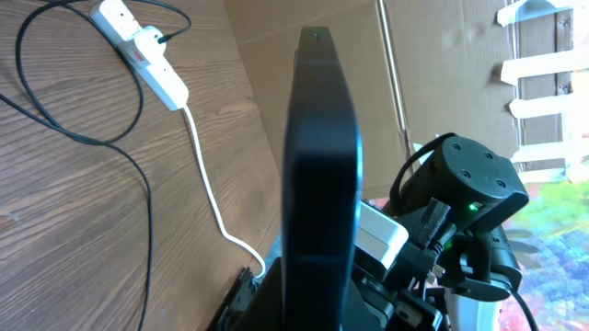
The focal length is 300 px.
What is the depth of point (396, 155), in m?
0.972
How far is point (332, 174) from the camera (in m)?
0.044
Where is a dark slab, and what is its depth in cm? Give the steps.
Location: (320, 184)
Endpoints: (282, 178), (361, 178)
Size in the image = 361 - 282 = 79 px
Actual size ≈ 1.2 cm
Distance = focal length × actual size / size in the image = 300 × 1.2 / 79 = 4.6 cm
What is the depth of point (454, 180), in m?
0.204
